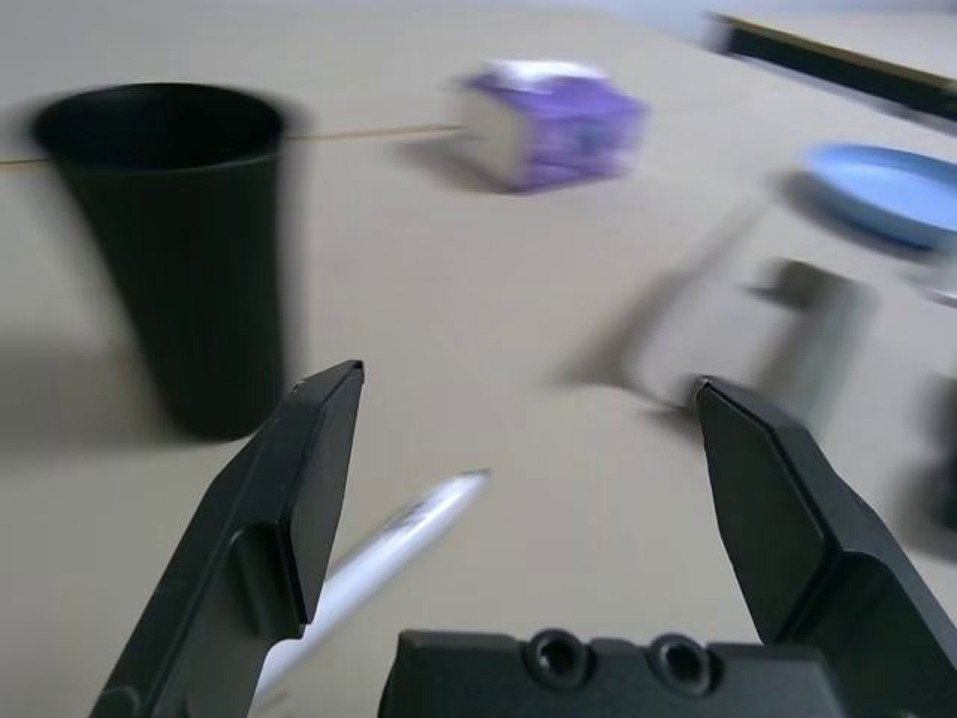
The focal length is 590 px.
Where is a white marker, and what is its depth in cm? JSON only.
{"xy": [434, 512], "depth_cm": 21.1}
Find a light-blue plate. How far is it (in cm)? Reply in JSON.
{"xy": [894, 193], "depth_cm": 51.9}
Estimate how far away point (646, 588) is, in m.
0.213
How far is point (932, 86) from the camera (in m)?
1.057
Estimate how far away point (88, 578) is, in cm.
19.3
